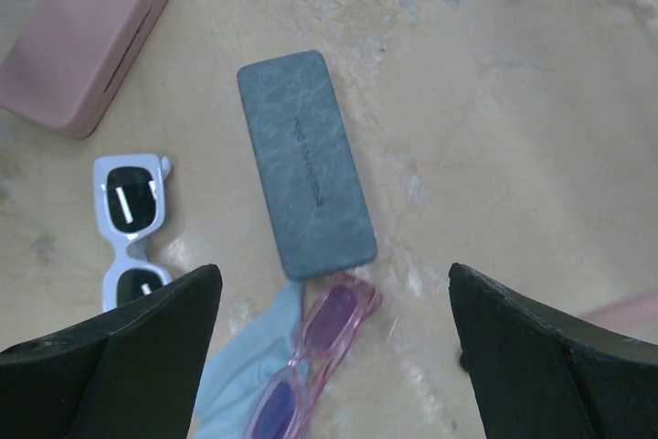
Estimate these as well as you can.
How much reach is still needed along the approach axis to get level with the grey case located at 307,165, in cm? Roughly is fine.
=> Approx. 14 cm
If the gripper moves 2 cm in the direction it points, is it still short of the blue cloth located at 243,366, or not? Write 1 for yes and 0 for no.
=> 1
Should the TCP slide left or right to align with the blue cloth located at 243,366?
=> Left
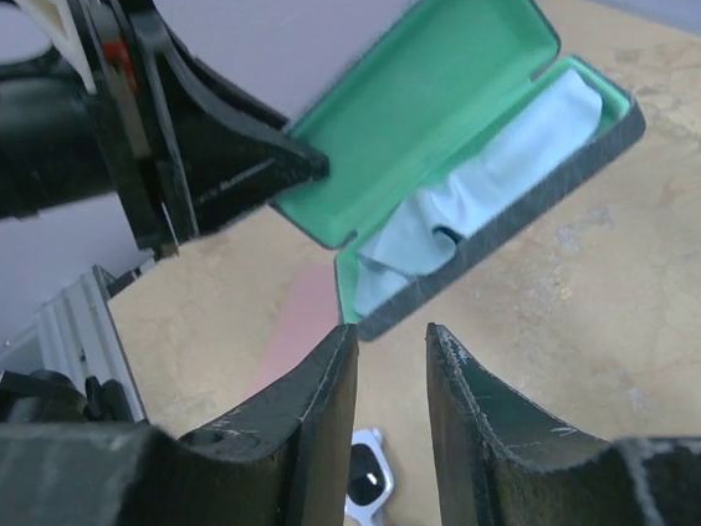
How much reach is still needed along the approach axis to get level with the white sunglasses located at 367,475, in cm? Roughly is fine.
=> Approx. 8 cm
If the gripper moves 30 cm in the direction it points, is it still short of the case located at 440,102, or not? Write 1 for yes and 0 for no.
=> 0
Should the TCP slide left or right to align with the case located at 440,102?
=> Right
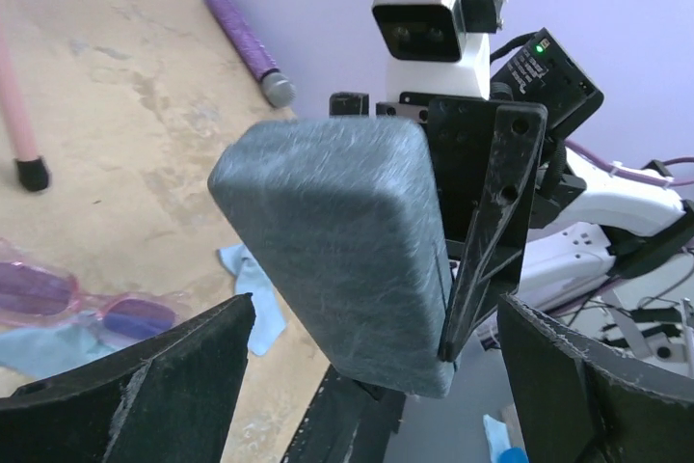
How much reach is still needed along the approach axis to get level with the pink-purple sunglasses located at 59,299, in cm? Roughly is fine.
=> Approx. 8 cm
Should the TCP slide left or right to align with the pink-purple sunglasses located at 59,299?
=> Left
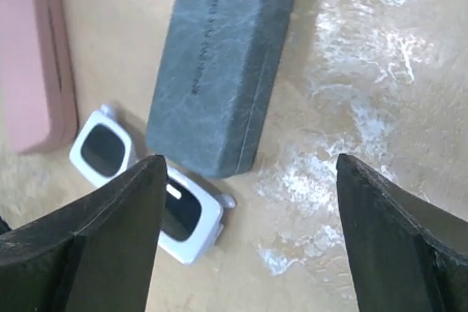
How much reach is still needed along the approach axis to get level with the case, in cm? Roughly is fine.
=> Approx. 12 cm
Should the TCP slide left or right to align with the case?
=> Left
